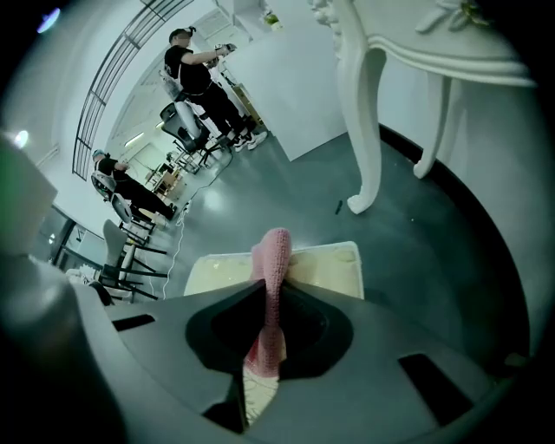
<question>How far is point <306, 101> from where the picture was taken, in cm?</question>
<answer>around 59.9 cm</answer>
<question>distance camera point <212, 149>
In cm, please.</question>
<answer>around 206.1 cm</answer>
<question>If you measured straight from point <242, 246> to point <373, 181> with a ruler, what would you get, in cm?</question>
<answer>around 70.2 cm</answer>
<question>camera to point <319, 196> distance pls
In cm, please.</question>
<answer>around 65.0 cm</answer>
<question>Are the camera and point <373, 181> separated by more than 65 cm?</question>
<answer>no</answer>
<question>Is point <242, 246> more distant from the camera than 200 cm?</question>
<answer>no</answer>
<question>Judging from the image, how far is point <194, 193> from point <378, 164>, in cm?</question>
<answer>around 197.2 cm</answer>
